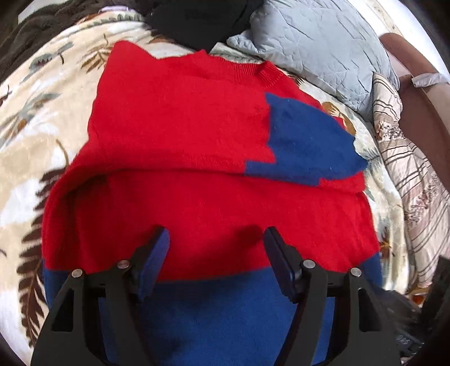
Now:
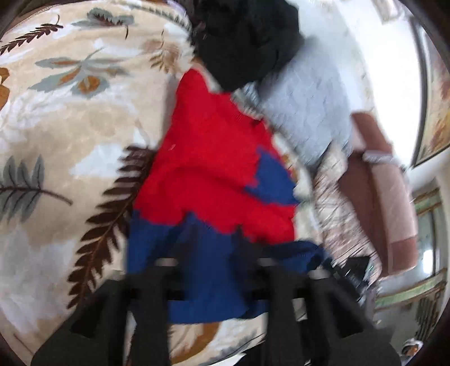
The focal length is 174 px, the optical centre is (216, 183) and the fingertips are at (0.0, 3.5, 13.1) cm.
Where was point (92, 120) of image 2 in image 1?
[6, 165]
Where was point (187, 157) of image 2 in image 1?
[106, 153]
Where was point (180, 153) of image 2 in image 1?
[93, 151]
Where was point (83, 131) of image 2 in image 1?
[0, 180]
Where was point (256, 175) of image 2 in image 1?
[272, 140]
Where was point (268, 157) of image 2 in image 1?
[297, 105]
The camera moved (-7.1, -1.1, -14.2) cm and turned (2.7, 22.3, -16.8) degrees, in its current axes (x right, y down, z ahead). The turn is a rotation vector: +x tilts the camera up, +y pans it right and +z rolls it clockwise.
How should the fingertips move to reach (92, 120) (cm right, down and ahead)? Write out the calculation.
Same point in image 1: (6, 165)
Lens distortion: too large to triangulate
Depth by eye ~ 14.0 cm
Right of the camera ~ -13.2 cm
Down from the camera ~ -6.8 cm
From the fingertips = (right, down, depth) - fingertips = (-13.2, -6.8, 14.0) - (0.0, 3.5, 13.1) = (-13.2, -10.3, 0.9) cm
Would the fingertips close on that exact spot? no
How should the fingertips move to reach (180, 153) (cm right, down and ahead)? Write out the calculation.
Same point in image 1: (93, 151)
Lens distortion: too large to triangulate
Depth by eye ~ 20.4 cm
Right of the camera ~ -4.3 cm
Down from the camera ~ -3.7 cm
From the fingertips = (right, down, depth) - fingertips = (-4.3, -3.7, 20.4) - (0.0, 3.5, 13.1) = (-4.3, -7.2, 7.3) cm
Would the fingertips close on that exact spot? no
